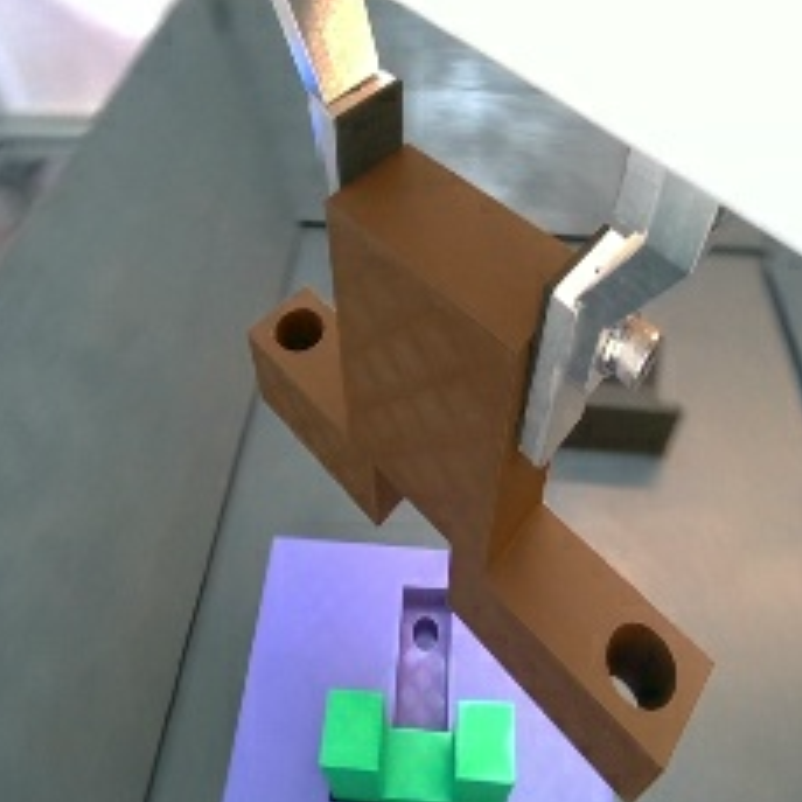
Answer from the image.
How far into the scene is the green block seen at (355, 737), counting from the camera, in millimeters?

286 mm

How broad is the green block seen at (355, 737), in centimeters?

3.3 cm

